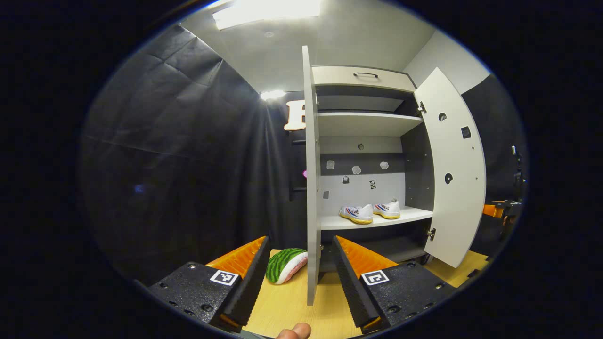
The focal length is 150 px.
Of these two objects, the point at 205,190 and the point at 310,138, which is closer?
the point at 310,138

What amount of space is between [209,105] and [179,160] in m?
0.316

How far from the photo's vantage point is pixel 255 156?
3.180 feet

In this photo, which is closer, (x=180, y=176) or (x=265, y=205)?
(x=180, y=176)

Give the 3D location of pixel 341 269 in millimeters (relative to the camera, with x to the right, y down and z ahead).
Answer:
(32, 88, 92)

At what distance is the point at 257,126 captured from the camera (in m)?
1.026

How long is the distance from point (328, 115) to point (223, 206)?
62.3 centimetres

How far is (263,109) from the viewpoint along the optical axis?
110.4cm

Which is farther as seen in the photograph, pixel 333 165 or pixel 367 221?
pixel 333 165

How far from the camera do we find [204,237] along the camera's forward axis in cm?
44.4

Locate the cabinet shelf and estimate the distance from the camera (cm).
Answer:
(377, 220), 45.2 cm

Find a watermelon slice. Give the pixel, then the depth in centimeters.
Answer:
(284, 264), 48.1 centimeters

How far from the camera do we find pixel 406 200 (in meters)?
0.634

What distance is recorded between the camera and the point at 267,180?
104.1cm

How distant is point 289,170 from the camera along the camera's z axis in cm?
104.0

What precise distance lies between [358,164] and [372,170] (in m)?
0.087

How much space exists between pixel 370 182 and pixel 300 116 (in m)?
0.740

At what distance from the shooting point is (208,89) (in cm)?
48.3

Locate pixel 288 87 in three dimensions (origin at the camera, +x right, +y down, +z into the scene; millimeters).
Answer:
(-123, -871, 1190)
